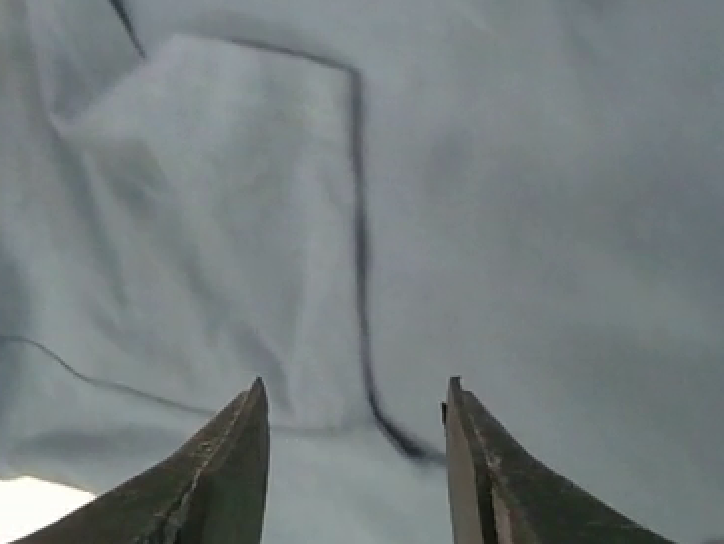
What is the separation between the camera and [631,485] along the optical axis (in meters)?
0.20

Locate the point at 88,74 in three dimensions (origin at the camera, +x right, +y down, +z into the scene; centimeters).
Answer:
(-9.6, -6.9, 27.8)

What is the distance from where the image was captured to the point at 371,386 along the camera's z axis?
24.6 centimetres

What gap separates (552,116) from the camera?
0.19 meters

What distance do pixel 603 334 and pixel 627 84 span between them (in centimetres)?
6.1

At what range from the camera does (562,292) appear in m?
0.20

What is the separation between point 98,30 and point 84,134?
0.04 meters

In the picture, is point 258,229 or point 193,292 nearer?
point 258,229

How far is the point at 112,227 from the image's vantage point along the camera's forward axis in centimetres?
30.5

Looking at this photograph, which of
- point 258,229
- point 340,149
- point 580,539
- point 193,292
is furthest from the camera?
point 193,292

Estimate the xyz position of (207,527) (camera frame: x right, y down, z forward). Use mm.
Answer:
(-19, 31, 94)

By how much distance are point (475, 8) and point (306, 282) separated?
0.323ft

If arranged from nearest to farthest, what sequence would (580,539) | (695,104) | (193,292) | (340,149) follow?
(580,539), (695,104), (340,149), (193,292)

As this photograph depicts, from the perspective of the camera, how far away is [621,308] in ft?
0.63

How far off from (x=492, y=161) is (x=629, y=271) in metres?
0.04

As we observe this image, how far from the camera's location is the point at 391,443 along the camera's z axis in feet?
0.80

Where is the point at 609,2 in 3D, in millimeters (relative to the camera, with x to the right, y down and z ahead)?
(56, -61, 176)

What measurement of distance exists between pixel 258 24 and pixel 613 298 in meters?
0.13

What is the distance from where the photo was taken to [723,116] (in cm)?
16.7

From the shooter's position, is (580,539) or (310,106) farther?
(310,106)

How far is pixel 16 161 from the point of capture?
0.33 meters

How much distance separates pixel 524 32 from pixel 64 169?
20.0 cm

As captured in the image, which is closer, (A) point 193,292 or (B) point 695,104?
(B) point 695,104
